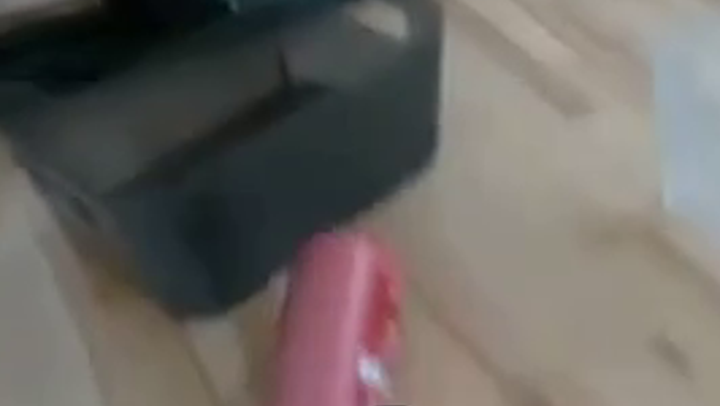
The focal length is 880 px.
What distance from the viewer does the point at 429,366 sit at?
1.279 feet

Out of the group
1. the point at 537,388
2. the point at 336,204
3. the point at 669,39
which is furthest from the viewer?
the point at 669,39

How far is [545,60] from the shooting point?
563mm

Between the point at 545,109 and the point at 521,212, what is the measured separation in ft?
0.307

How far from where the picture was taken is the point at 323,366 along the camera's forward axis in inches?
13.38

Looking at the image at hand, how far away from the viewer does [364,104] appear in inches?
17.26

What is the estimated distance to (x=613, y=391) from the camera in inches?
14.31

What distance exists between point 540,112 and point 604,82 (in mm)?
49

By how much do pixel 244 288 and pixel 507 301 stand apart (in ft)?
0.408

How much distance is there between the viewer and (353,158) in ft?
1.470

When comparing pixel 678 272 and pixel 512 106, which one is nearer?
pixel 678 272

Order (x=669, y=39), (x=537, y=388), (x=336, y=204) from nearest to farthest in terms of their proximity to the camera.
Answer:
1. (x=537, y=388)
2. (x=336, y=204)
3. (x=669, y=39)

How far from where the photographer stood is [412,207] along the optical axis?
0.474 m

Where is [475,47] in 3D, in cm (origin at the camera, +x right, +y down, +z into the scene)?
(7.7, -10.1, 58.9)

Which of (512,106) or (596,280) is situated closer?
(596,280)

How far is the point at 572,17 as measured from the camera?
1.971 feet

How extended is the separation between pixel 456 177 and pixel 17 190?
0.798 feet

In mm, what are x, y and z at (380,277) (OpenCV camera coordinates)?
(10, 32, 377)

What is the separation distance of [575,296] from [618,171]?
0.097 metres

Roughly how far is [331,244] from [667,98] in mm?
245

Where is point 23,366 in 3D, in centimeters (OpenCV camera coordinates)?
(-15.1, 7.6, 43.1)

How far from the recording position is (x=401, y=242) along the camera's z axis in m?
0.453
